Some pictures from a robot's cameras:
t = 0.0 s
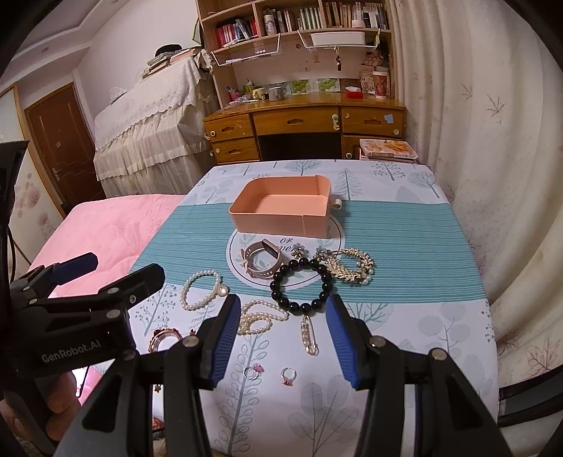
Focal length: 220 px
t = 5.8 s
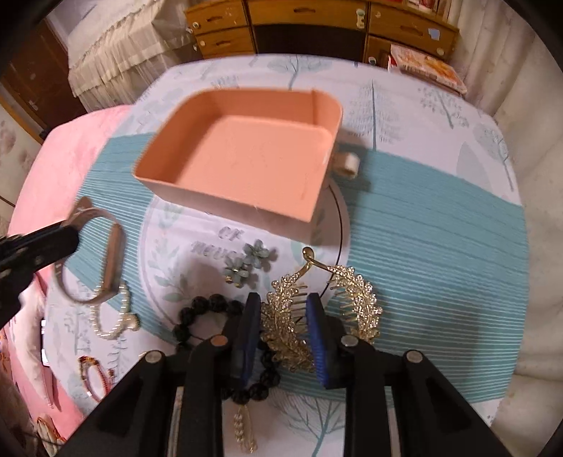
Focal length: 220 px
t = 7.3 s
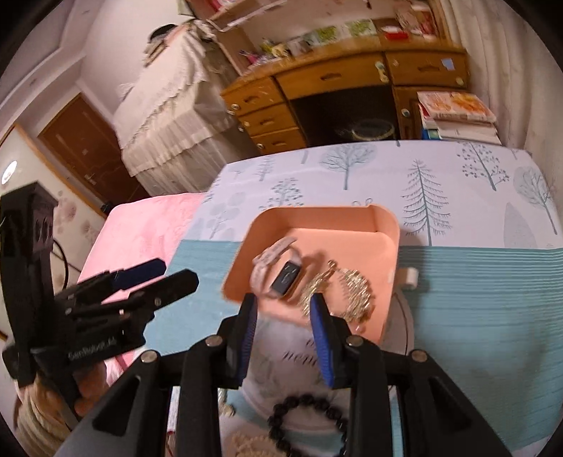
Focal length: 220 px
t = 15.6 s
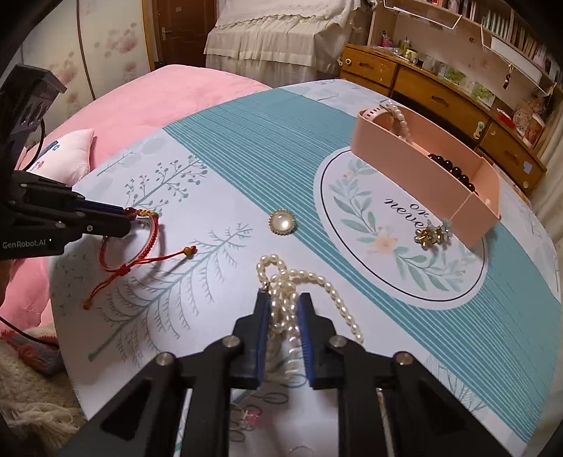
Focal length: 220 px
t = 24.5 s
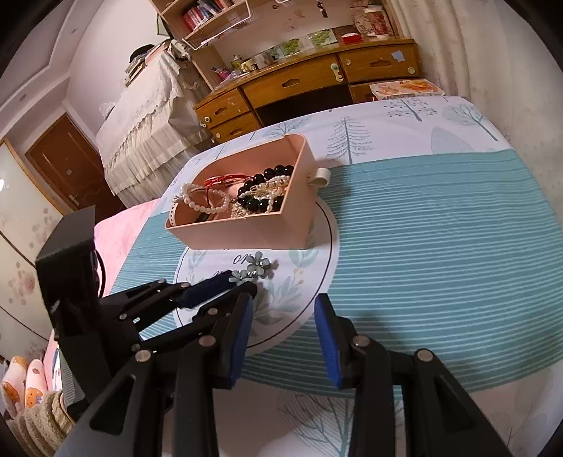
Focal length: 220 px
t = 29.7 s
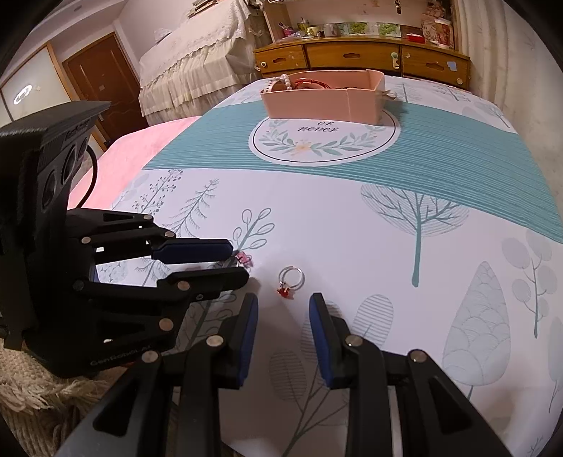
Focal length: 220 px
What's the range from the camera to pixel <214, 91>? Approx. 126.5cm.
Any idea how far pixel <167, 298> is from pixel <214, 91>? Approx. 159.5cm.
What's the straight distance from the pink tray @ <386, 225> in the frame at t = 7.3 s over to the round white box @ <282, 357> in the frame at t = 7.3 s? Approx. 18.1cm.
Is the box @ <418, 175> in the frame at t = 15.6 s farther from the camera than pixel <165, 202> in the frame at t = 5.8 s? No.
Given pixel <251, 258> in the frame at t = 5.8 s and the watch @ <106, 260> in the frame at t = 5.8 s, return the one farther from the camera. Pixel <251, 258> in the frame at t = 5.8 s.
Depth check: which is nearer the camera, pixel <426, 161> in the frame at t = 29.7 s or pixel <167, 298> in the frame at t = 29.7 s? Pixel <167, 298> in the frame at t = 29.7 s.
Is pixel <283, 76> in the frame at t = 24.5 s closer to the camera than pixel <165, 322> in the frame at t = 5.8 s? No.
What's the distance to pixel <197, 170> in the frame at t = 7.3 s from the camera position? Approx. 148.5cm.
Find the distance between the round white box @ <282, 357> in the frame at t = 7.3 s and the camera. Approx. 20.6cm.
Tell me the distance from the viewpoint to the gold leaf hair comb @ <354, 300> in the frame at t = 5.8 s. Approx. 13.4cm.
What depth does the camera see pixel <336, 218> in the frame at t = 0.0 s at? Approx. 39.8cm.
